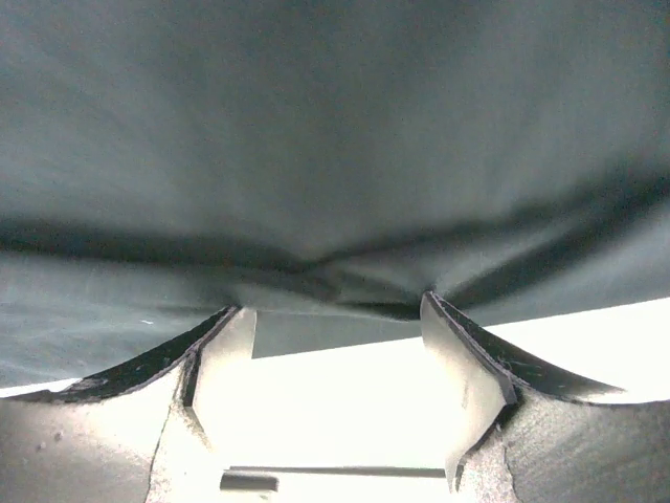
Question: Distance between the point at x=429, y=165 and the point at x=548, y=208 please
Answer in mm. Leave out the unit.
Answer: 47

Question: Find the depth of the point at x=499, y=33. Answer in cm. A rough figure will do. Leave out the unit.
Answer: 10

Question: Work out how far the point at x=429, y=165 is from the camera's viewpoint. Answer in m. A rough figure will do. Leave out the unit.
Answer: 0.12

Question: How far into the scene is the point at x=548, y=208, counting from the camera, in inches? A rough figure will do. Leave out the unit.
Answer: 5

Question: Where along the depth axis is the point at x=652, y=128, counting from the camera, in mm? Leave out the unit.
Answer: 117

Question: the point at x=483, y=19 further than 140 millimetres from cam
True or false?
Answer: False.

